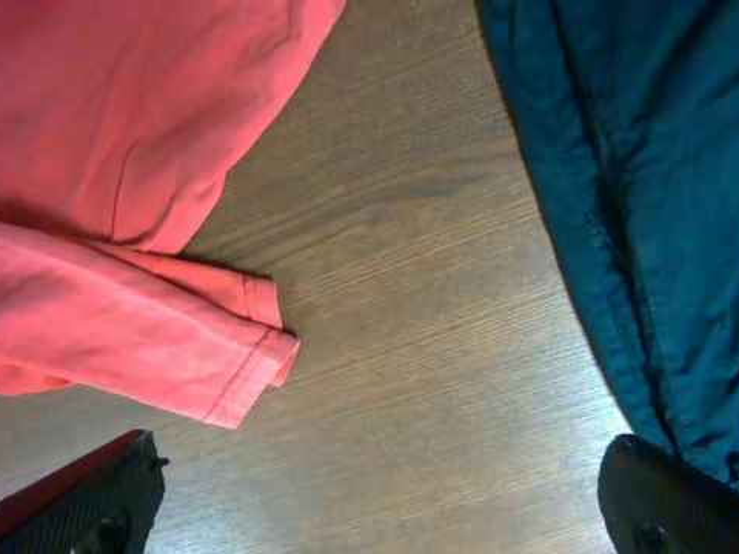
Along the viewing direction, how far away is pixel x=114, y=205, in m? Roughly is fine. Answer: 0.30 m
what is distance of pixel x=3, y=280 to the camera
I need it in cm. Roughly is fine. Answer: 29 cm
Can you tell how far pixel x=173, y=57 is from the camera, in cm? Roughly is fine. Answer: 28 cm
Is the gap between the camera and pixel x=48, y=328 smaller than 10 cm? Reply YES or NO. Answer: NO
